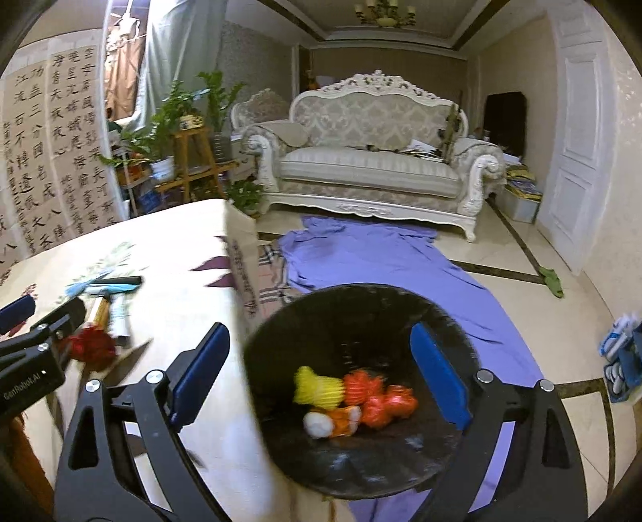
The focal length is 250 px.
How much further from the camera does the ornate cream sofa at 369,161 appear to be than the white-and-orange scrap at 331,420? Report lengths in feet.
=> 4.0
How much further from the camera does the spot at pixel 478,129 appear to be than the purple cloth at 381,253? Report lengths in feet.
=> 6.0
How much further from the camera does the spot at pixel 453,137 appear to be than the black bin at 361,321? Report lengths in feet.
=> 4.1
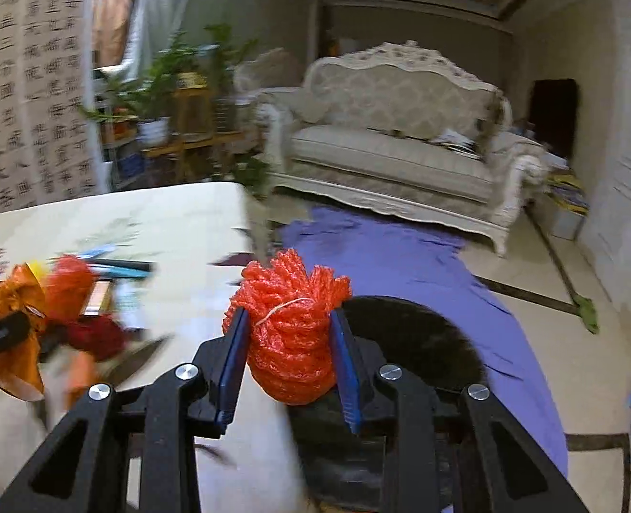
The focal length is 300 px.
How much further from the camera does the purple sheet at 411,260 appear to be than the black trash bag at 411,332? Report lengths in feet.
=> 3.5
How much further from the camera does the spot at pixel 455,19 appear to be than the spot at pixel 199,38? Report lengths in feet.
=> 7.7
How much further from the camera does the spot at pixel 133,166 appear to be than the spot at pixel 138,106? Report lengths in feet.
=> 0.8
